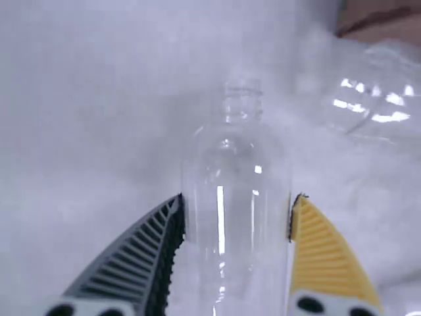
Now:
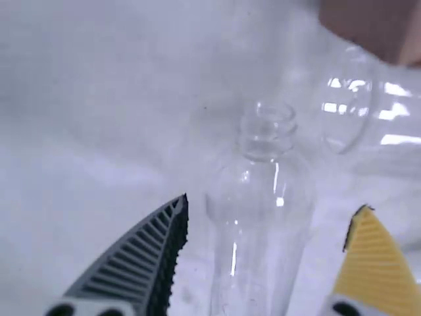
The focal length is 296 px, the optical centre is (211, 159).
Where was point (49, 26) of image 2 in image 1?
out of view
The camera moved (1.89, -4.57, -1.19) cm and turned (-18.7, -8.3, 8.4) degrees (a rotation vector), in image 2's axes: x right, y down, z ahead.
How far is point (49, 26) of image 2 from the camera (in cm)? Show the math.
Same point in image 1: out of view, so can't triangulate
Estimated depth ≈ 10.4 cm
